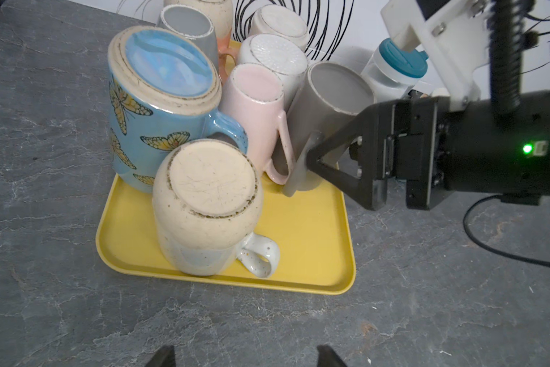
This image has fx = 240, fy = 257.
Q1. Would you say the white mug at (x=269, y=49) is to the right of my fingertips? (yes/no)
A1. yes

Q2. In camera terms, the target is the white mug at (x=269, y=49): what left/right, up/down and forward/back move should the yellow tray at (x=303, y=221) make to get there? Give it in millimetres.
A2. left: 43 mm, up: 188 mm, back: 14 mm

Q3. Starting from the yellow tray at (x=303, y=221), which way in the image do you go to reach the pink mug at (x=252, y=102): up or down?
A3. up

